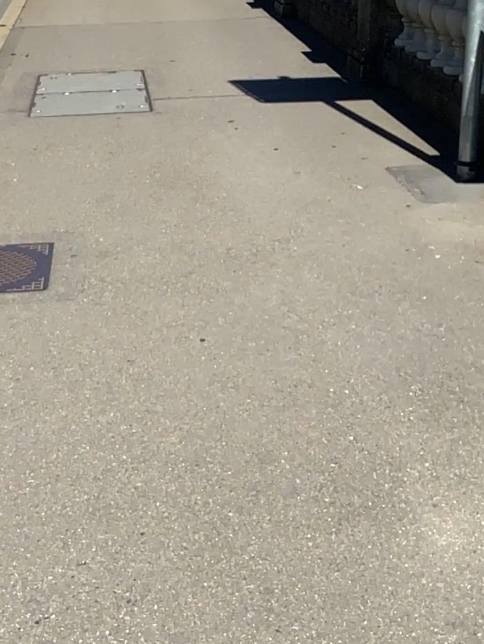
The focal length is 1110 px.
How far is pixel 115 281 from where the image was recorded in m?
3.73

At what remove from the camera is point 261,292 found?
144 inches

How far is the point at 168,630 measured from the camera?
2.10 meters

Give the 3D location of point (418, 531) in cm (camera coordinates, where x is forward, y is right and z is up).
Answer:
(238, 37, -44)

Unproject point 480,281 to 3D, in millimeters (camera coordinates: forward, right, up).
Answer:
(3728, 794, 136)

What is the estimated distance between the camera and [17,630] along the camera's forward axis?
2100mm

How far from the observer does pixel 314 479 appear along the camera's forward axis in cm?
257

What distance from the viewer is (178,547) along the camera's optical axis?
2.34m

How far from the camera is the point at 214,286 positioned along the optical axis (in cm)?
370

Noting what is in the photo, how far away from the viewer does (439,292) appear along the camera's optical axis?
12.0ft

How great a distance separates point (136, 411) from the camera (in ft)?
9.44
